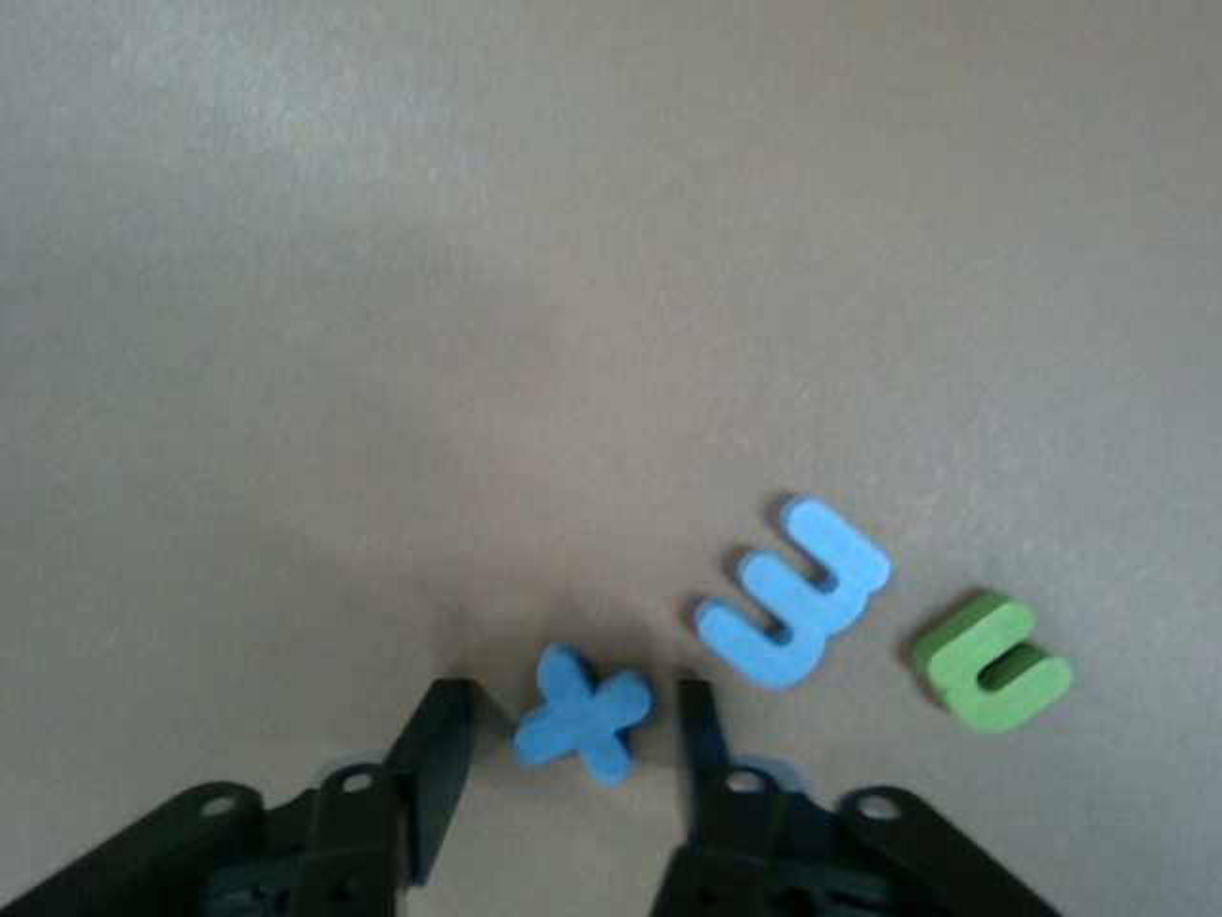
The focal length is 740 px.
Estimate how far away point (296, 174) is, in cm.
14.3
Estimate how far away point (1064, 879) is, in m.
0.160
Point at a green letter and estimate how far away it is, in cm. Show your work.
Location: (974, 688)
Opposite edges: (954, 612), (1029, 716)
Apparent size = √((1029 − 954)² + (716 − 612)²) = 128 px
True size ≈ 2.5 cm
Depth = focal length × true size / apparent size = 740 × 2.5 / 128 = 14.5 cm
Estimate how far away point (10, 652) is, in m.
0.151
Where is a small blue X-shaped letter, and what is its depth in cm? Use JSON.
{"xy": [583, 715], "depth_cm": 14.8}
